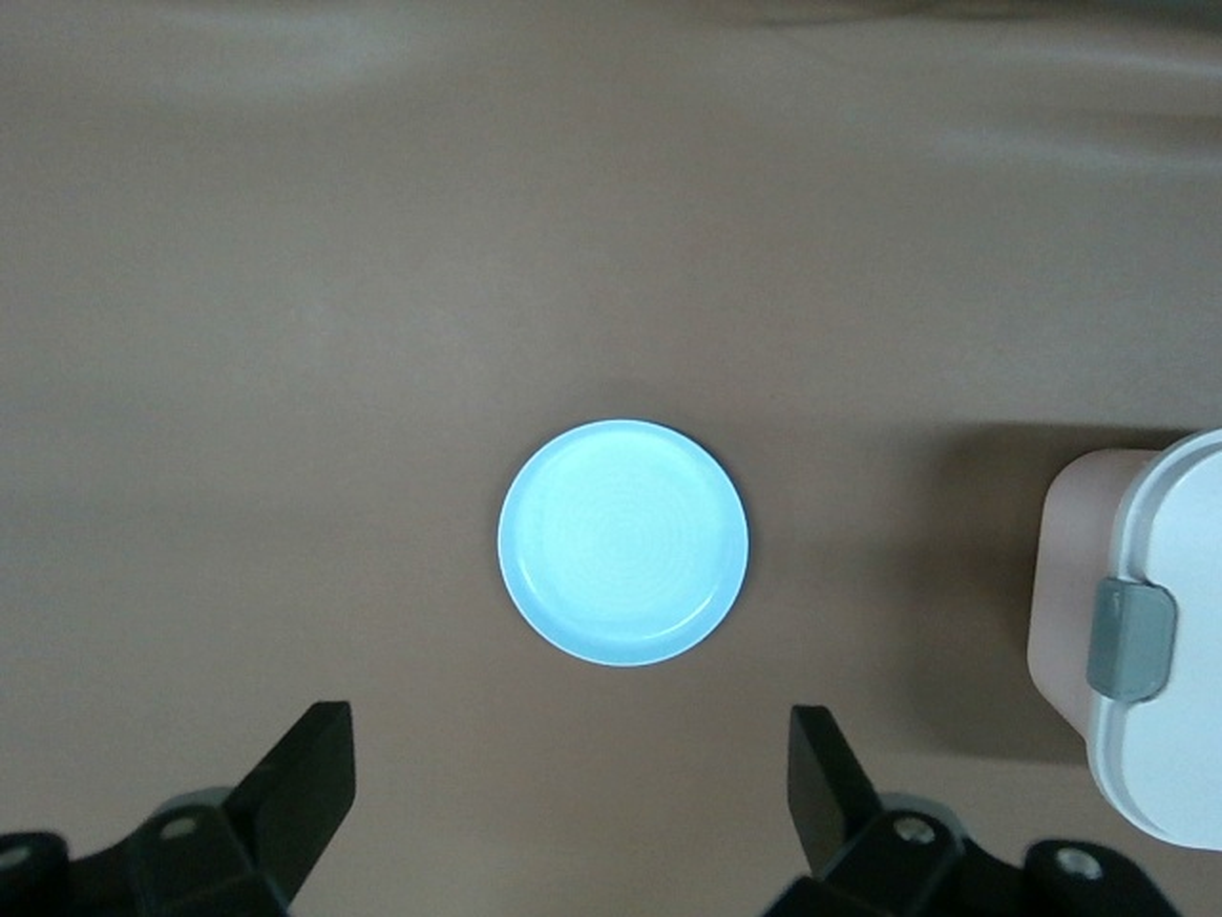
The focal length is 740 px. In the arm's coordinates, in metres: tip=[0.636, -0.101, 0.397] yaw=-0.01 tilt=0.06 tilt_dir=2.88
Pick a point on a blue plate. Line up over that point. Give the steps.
Blue plate: pixel (623, 541)
Going straight down, the gripper lands at: (636, 510)
Offset right in the image ~ -0.011 m
Offset up in the image ~ -0.023 m
Image right, in the arm's axes = (cos(yaw), sin(yaw)) = (cos(-0.01), sin(-0.01)) = (1.000, -0.010)
Image up, in the arm's axes = (-sin(yaw), cos(yaw)) = (0.010, 1.000)
Move = offset right * image right + offset up * image up = -0.011 * (1.000, -0.010) + (-0.023) * (0.010, 1.000) = (-0.011, -0.023) m
Goal = tip + move = (0.636, -0.101) + (-0.011, -0.023) = (0.625, -0.124) m
Distance to move = sqrt((-0.011)**2 + (-0.023)**2) = 0.025 m
Lined up already (within 0.02 m)? 0.025 >= 0.02, so no
